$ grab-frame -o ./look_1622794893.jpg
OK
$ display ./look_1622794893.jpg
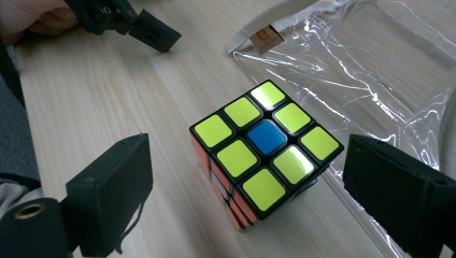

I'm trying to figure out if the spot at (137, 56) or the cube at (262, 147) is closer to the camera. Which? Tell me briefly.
The cube at (262, 147) is in front.

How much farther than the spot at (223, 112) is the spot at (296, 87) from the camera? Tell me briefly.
The spot at (296, 87) sits 8.3 cm further back.

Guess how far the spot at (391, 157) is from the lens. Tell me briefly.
Looks like 7.4 cm.

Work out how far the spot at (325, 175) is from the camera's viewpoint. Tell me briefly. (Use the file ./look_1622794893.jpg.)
About 16.7 cm from the camera.

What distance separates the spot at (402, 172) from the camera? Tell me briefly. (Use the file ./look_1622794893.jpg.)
Roughly 6.9 cm.

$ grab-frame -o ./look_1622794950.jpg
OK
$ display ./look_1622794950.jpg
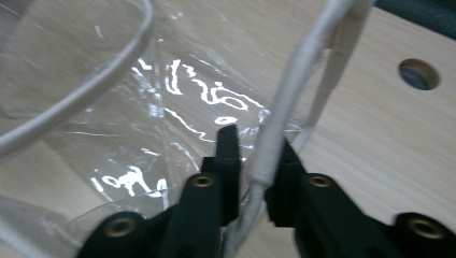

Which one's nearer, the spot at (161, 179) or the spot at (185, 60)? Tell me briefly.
The spot at (161, 179) sits closer.

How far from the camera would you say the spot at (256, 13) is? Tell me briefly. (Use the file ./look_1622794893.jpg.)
Close to 25.9 cm.

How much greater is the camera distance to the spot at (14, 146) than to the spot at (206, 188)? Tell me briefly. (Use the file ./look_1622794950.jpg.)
Around 18.8 cm, I think.

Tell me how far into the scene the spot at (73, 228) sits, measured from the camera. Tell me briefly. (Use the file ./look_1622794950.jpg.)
Somewhere near 22.2 cm.

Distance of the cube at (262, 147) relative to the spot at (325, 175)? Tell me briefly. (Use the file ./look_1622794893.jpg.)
I'd say 7.9 cm.

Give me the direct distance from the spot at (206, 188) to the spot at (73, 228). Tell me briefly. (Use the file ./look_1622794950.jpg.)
It comes to 22.3 cm.

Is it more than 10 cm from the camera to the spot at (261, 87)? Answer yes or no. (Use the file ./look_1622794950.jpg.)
yes

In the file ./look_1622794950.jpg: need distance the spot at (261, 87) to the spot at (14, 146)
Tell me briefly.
My estimate is 28.6 cm.

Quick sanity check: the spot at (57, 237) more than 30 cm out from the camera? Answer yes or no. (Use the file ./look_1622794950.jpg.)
no

